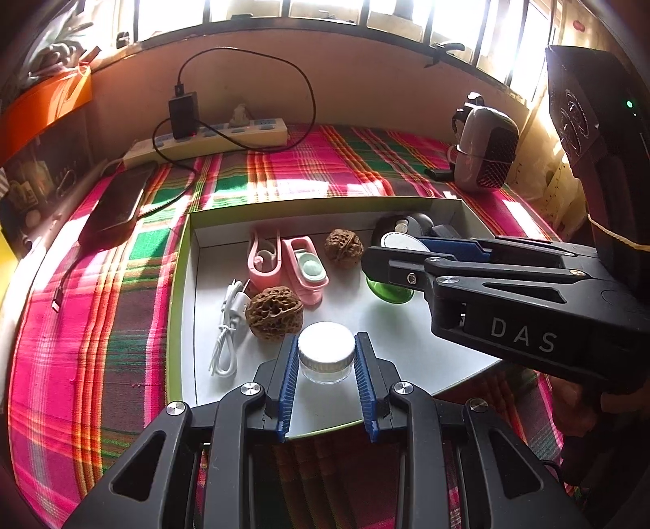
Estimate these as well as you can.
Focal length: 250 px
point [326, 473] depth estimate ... 9.6 cm
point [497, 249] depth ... 11.8 cm
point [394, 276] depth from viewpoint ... 11.5 cm
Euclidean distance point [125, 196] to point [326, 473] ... 30.9 cm
